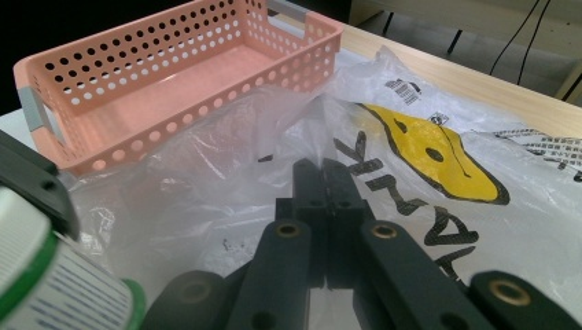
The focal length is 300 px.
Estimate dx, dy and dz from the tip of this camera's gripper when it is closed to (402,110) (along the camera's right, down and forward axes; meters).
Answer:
(0.110, -0.063, 0.202)

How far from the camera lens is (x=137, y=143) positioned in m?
0.230

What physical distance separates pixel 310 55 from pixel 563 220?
0.248m

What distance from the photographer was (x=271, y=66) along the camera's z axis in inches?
10.87

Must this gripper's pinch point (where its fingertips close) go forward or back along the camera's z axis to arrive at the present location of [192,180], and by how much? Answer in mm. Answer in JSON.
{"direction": "forward", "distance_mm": 102}

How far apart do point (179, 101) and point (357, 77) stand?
22.7 centimetres

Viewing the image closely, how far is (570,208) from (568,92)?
1.354 m

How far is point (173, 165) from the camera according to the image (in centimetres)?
22.2

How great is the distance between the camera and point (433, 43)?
1.731 metres

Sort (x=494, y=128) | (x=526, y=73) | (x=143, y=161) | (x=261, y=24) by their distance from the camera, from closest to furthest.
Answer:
(x=143, y=161), (x=494, y=128), (x=261, y=24), (x=526, y=73)

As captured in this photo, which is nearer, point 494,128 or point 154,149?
point 154,149

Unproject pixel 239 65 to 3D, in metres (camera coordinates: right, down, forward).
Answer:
(-0.074, -0.145, 0.435)

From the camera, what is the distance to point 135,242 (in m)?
0.197

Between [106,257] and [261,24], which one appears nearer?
[106,257]

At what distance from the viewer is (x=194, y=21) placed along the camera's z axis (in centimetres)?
40.8

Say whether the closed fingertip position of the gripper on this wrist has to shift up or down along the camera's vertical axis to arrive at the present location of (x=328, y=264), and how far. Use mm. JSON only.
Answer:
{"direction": "down", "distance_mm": 20}

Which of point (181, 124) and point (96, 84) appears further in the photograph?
point (96, 84)

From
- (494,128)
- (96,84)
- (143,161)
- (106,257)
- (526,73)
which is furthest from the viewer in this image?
(526,73)

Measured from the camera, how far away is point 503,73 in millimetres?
1448

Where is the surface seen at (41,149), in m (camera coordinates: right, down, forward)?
(-0.184, -0.011, 0.220)

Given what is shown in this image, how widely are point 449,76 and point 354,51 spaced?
0.141 metres

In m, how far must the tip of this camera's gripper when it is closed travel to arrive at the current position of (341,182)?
0.023

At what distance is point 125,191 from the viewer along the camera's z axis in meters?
0.212

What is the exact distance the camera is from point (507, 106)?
35.9cm

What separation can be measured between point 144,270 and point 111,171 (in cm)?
8.2

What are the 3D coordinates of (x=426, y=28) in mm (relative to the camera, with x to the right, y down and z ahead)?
(846, -849, 1848)

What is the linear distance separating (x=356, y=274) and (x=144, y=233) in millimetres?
170
